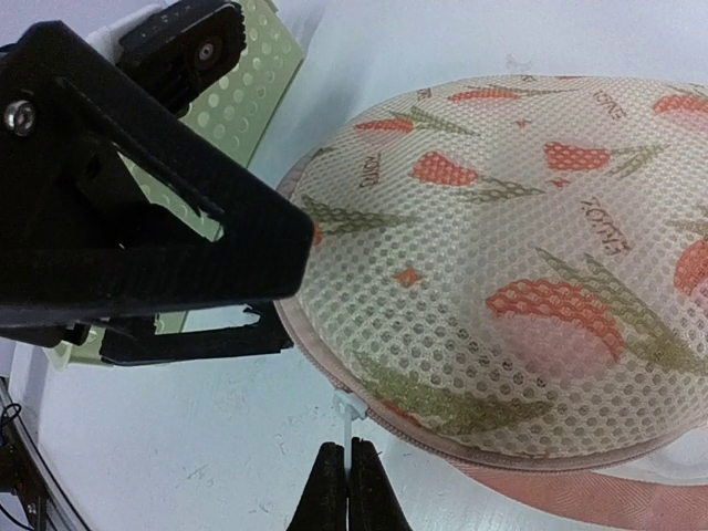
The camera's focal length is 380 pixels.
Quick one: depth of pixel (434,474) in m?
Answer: 0.149m
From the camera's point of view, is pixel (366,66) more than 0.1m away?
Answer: yep
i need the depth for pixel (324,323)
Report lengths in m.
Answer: 0.097m
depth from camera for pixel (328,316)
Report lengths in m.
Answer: 0.097m
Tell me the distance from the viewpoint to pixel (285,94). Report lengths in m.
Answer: 0.275m
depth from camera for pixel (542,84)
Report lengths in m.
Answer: 0.125m
